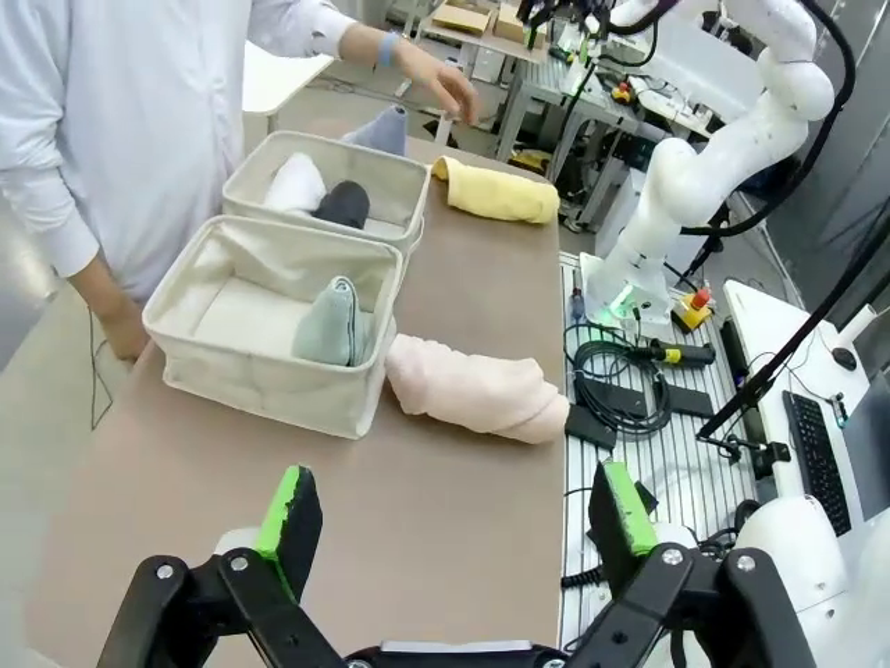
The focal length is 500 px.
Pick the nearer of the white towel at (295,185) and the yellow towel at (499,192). white towel
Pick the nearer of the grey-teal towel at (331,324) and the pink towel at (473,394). grey-teal towel
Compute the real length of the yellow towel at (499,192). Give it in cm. 26.0
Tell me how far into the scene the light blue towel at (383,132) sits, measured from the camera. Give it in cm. 86.3
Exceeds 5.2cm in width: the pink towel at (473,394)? Yes.
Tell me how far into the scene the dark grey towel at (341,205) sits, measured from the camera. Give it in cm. 77.3
